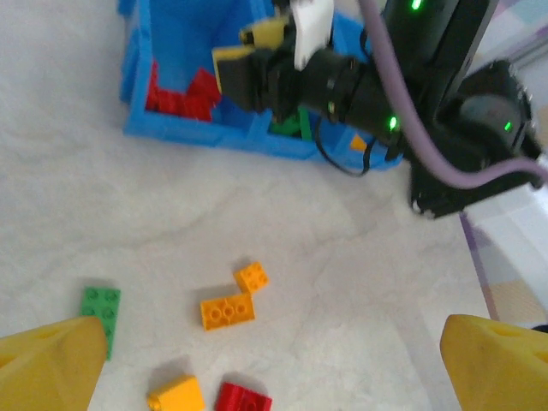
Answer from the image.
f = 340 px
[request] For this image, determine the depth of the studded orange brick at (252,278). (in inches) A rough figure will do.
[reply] 16
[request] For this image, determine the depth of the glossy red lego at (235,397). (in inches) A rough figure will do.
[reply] 14
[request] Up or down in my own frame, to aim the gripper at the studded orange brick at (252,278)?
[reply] down
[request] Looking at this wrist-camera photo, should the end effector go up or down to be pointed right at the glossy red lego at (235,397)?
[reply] down
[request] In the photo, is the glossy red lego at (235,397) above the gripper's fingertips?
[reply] no
